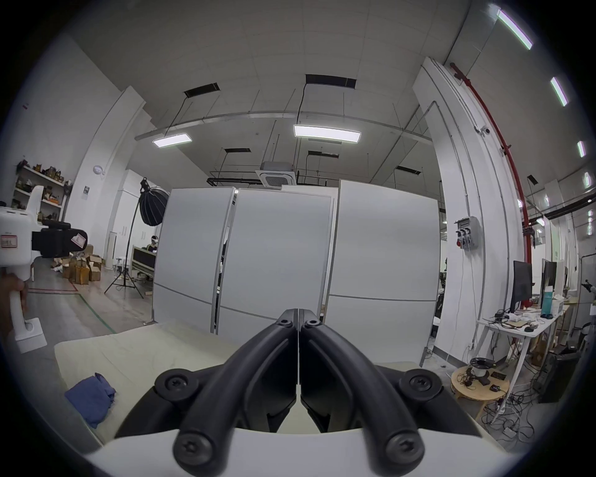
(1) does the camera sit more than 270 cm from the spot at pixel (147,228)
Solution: yes
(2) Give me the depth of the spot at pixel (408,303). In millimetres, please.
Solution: 1424
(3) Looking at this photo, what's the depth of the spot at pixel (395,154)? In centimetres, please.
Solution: 512.7
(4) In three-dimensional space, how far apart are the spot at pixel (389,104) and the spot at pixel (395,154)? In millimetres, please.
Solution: 2010
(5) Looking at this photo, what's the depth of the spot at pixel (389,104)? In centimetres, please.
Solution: 348.0
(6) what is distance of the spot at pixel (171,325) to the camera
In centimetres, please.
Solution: 104.3
